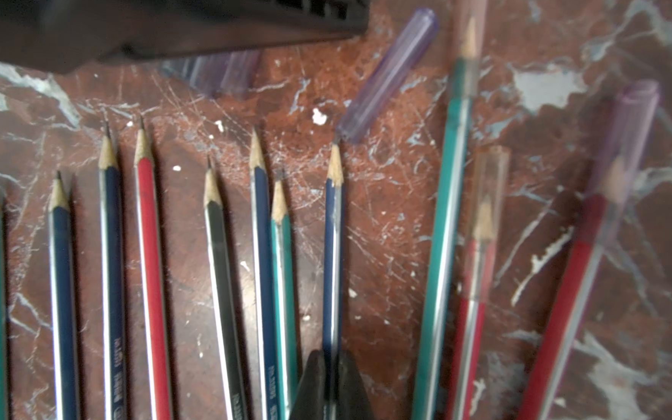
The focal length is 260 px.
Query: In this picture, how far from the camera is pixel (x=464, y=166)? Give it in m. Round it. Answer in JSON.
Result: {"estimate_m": 0.09}
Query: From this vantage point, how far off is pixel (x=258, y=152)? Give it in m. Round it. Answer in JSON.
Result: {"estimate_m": 0.10}
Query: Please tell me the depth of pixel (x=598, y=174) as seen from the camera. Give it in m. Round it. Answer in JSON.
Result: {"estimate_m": 0.08}
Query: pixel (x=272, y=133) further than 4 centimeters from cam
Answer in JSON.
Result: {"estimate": true}
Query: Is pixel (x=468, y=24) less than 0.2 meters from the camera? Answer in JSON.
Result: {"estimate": true}
